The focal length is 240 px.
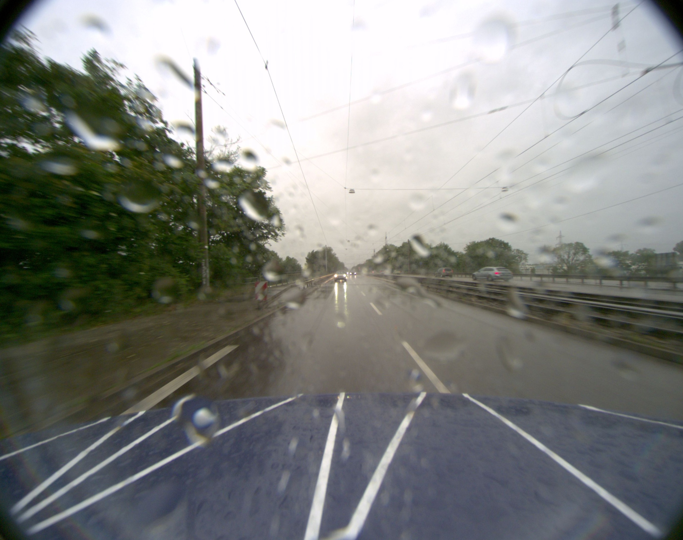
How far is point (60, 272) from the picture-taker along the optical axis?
553cm

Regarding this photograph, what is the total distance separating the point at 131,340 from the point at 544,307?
41.9ft

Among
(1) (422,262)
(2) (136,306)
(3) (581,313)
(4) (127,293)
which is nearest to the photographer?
(3) (581,313)

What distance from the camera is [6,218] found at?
484 centimetres

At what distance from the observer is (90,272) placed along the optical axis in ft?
20.8

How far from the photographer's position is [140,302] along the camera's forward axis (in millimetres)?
9093

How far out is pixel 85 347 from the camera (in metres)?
5.31

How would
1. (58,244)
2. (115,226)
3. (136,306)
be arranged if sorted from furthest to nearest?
(136,306), (115,226), (58,244)

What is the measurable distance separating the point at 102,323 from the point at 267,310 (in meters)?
4.65

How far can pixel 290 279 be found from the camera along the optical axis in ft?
95.5

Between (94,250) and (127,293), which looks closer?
(94,250)

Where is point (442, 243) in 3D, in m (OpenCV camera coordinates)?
(31.34, -9.28, 75.62)

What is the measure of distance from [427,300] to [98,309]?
12.4 metres

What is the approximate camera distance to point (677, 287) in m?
13.6

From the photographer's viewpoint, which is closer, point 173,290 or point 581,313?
point 581,313

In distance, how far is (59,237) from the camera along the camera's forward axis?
519 cm

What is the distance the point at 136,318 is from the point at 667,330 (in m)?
14.3

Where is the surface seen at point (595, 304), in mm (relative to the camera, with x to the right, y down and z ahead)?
(10327, 1277, 9796)

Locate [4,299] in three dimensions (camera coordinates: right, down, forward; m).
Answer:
(-7.14, 0.56, 5.06)

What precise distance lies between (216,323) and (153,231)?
350 cm

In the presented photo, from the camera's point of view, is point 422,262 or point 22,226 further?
point 422,262

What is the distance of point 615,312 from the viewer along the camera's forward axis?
7754mm

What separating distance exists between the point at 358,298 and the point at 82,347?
11.4m
